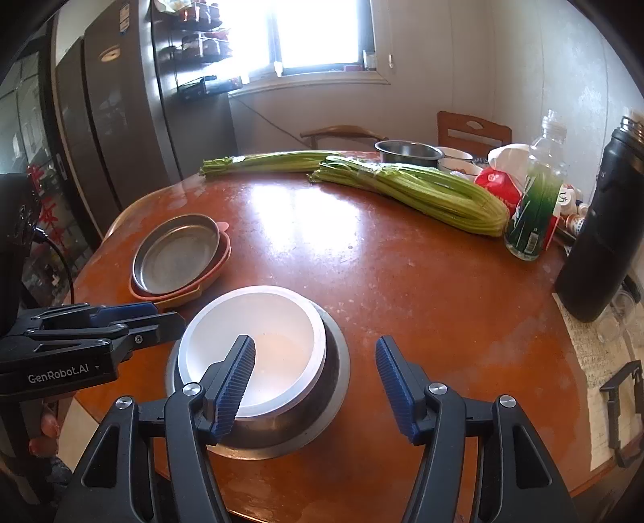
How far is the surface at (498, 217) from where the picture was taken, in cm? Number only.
29

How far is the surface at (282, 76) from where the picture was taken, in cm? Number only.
104

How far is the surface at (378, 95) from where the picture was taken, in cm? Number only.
104

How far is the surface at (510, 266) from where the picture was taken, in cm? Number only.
28

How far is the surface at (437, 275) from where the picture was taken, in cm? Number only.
28

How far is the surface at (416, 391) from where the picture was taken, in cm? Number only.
7

